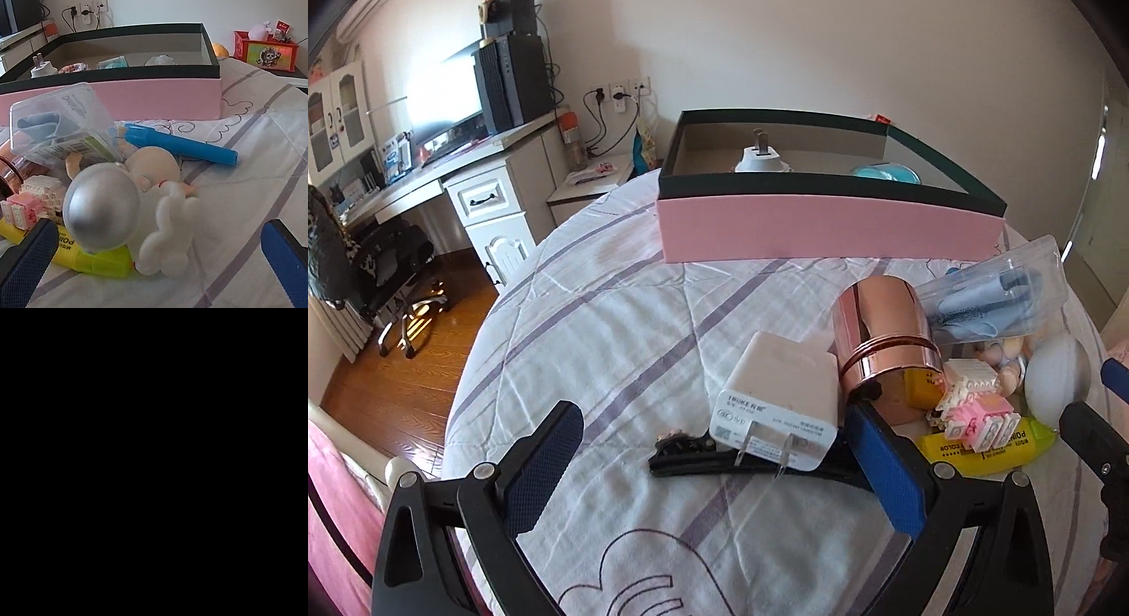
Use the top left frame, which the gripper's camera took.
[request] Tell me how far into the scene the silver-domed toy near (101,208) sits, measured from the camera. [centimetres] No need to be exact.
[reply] around 11 centimetres
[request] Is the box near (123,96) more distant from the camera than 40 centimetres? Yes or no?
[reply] no
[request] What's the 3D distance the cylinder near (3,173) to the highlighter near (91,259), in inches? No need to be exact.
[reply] around 4 inches
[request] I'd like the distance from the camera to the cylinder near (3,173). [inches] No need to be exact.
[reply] around 6 inches
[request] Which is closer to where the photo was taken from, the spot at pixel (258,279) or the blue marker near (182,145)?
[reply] the spot at pixel (258,279)
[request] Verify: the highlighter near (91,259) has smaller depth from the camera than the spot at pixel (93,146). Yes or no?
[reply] yes
